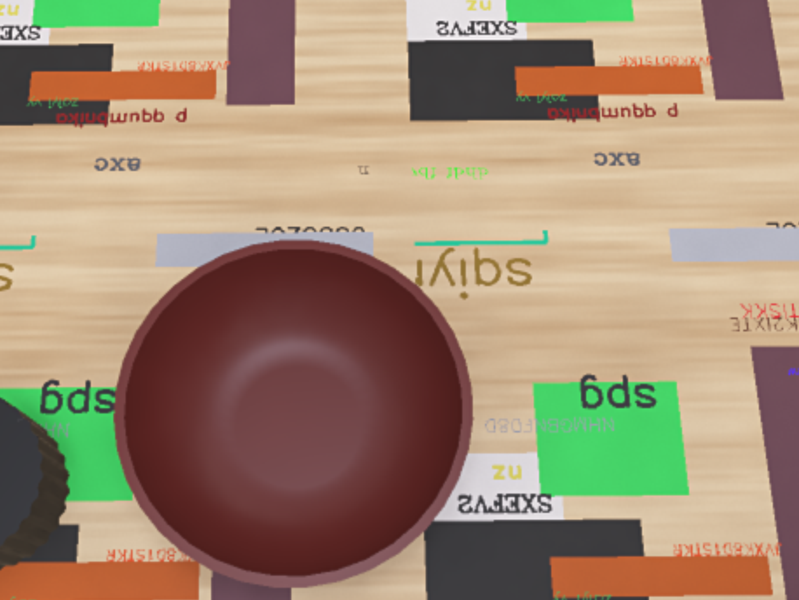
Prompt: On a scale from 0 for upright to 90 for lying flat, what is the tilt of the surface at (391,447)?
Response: about 61 deg

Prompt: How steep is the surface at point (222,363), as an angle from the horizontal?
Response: about 31 deg

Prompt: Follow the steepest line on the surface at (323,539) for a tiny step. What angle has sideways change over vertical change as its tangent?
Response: about 45 deg

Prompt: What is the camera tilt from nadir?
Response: about 21 deg

